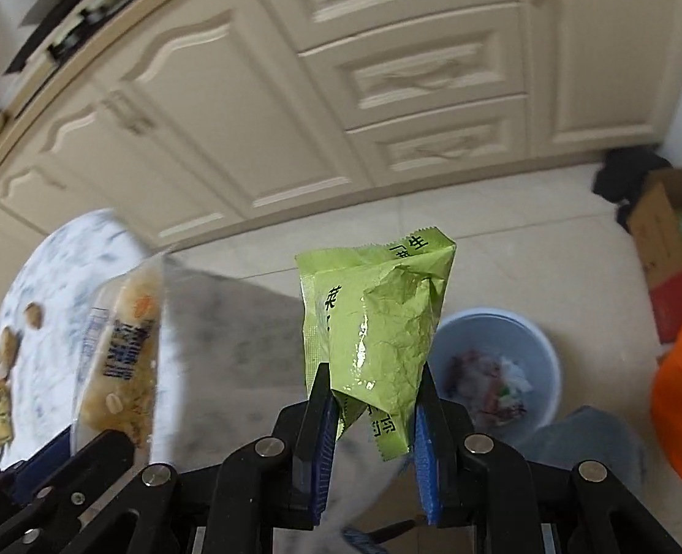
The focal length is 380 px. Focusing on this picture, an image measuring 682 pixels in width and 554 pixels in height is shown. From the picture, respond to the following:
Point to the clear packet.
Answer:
[122, 357]

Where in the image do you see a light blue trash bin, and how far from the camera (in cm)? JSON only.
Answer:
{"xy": [500, 365], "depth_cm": 69.6}

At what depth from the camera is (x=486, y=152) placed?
2.649 ft

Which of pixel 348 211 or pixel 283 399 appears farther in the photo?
pixel 348 211

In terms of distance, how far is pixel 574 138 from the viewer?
725mm

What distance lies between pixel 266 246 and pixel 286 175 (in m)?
0.285

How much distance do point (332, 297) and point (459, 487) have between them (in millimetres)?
59

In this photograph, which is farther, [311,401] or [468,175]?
[468,175]

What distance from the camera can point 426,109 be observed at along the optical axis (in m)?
0.701

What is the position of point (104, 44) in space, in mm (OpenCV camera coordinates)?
(-448, -426, 500)

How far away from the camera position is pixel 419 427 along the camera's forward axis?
90mm

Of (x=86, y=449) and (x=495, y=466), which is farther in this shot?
(x=86, y=449)

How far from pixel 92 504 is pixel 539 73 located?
81.9 cm

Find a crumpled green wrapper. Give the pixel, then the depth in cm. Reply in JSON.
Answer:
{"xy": [377, 327], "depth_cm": 9.4}

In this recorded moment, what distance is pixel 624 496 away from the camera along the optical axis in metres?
0.049

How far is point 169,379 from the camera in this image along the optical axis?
0.626ft

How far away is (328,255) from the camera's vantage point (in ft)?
0.395

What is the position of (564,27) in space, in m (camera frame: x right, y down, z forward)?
(0.379, -0.439, 0.466)

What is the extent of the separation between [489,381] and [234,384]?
1.937ft

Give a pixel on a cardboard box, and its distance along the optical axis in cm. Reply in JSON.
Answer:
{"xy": [665, 241], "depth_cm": 54.7}

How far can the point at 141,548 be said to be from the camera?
0.046 meters
